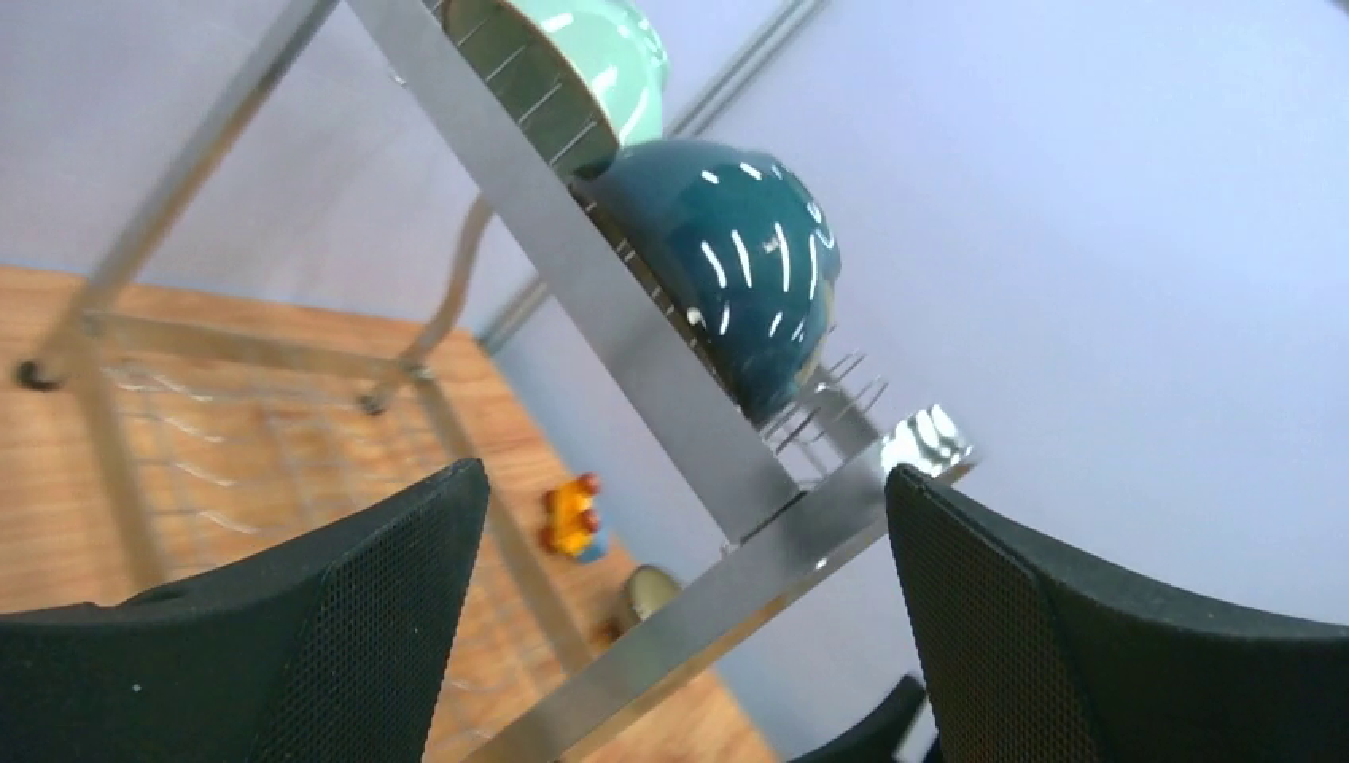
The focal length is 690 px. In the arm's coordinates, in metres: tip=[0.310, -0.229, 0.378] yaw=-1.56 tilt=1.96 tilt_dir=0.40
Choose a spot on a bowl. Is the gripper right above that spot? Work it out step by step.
Bowl: at (715, 213)
Where the gripper would land: below the picture
Error right in the picture ~ -0.026 m
Error up in the picture ~ 0.102 m
Picture right, in the arm's axes = (cos(yaw), sin(yaw)) = (cos(-1.56), sin(-1.56)) = (0.011, -1.000)
Picture up, in the arm's axes = (-sin(yaw), cos(yaw)) = (1.000, 0.011)
Move = error right * picture right + error up * picture up = -0.026 * (0.011, -1.000) + 0.102 * (1.000, 0.011) = (0.102, 0.027) m
Target = tip + move = (0.310, -0.229) + (0.102, 0.027) = (0.412, -0.202) m
Distance to move = sqrt(0.102**2 + 0.027**2) = 0.106 m
Lined up (within 0.02 m)? 0.106 >= 0.02, so no
